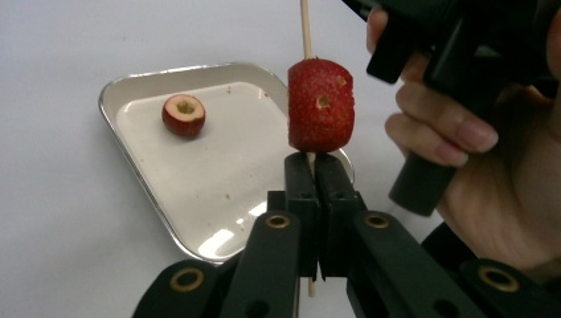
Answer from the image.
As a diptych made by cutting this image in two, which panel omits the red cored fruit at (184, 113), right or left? right
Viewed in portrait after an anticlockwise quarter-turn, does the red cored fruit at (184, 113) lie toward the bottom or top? bottom
